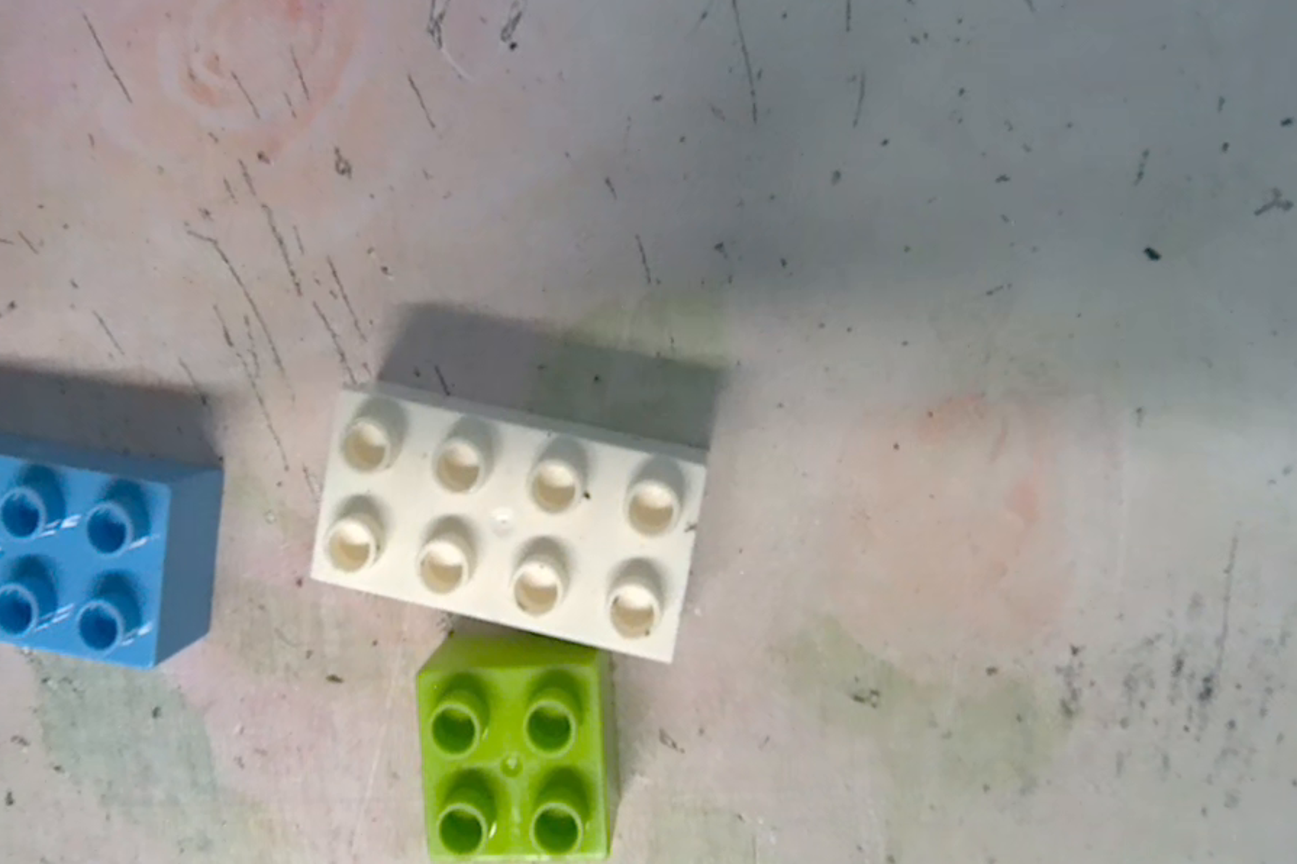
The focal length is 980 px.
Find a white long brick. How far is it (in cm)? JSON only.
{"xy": [512, 515], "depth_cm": 16.7}
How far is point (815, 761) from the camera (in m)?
0.180
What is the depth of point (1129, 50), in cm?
16.7
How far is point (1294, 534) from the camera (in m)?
0.167
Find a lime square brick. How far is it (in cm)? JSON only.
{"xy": [518, 760], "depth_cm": 16.9}
